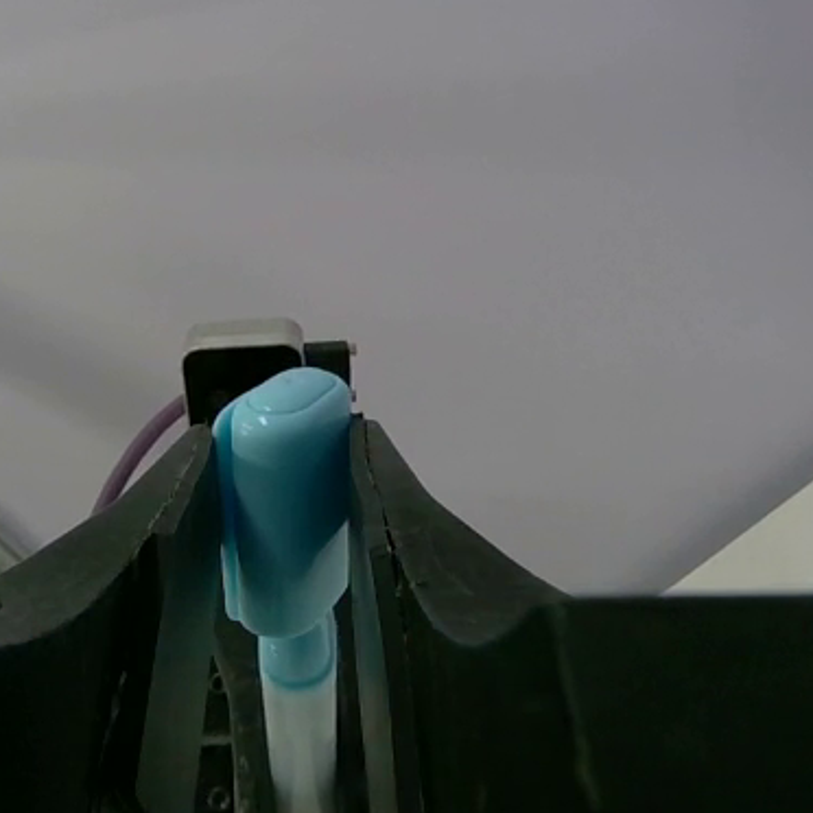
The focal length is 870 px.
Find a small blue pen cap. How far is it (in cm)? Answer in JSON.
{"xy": [280, 438], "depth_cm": 13.2}
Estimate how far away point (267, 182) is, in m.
0.655
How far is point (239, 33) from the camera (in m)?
0.628
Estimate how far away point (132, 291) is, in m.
0.684
